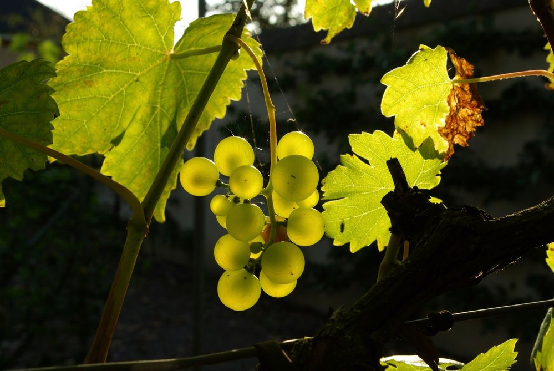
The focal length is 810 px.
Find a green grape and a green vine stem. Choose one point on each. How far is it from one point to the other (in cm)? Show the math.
Green grape: at (295, 178), depth ~ 27.7 cm
Green vine stem: at (271, 135), depth ~ 28.9 cm
Gap in the image plane ~ 1.8 cm
Depth gap = 28.9 - 27.7 = 1.2 cm
Distance = sqrt(gap in the image plane**2 + depth gap**2) = sqrt(1.8**2 + 1.2**2) = 2.2 cm
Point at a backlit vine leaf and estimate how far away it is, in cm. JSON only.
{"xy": [371, 186], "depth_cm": 34.7}
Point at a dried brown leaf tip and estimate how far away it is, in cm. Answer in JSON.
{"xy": [462, 107], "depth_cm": 35.1}
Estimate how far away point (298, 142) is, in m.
0.298
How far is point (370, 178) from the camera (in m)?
0.346
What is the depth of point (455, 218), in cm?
26.3
